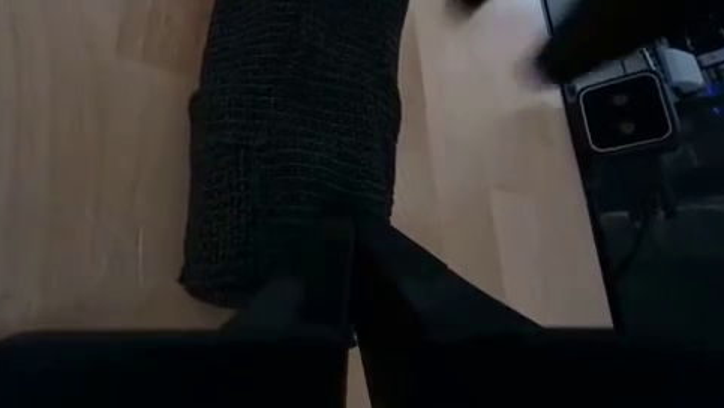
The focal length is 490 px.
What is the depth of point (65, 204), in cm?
10.3
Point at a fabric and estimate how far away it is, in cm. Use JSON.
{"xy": [296, 102], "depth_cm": 11.3}
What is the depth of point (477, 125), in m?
0.232
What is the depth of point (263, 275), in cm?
10.5
